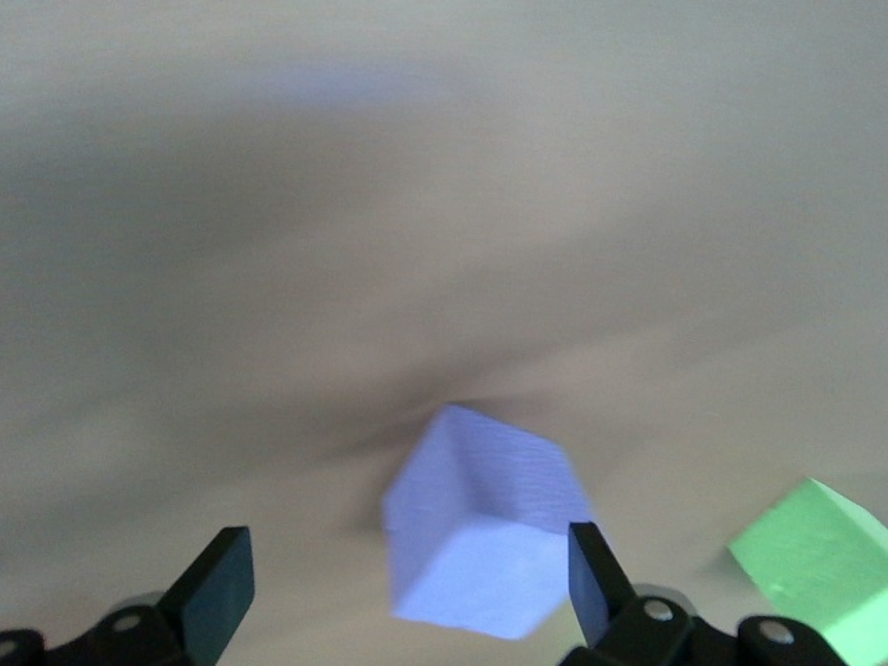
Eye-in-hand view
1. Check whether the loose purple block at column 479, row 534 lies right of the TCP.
yes
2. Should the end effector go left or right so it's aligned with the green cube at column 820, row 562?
That's right.
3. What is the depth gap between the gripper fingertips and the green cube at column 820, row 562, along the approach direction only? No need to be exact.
Looks like 9 cm.
